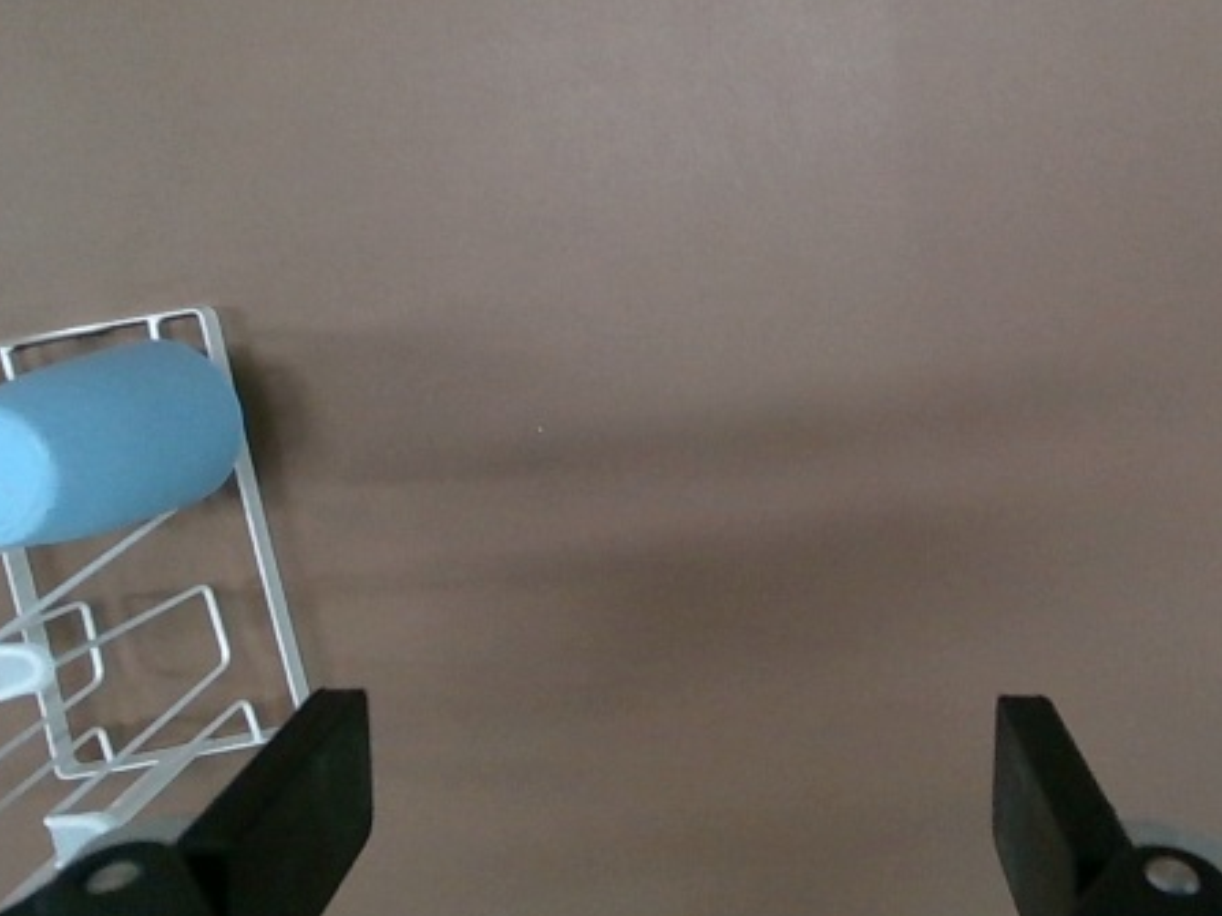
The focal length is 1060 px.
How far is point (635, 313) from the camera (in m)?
0.523
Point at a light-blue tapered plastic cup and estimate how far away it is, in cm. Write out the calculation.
Location: (124, 436)
Edge pixels: (56, 366), (101, 532)
Size in the image = √((101 - 56)² + (532 - 366)²) = 172 px
Actual size ≈ 6.8 cm
Distance from the camera = focal length × actual size / size in the image = 1060 × 6.8 / 172 = 41.9 cm
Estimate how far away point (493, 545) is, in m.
0.538
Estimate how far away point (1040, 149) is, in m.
0.512
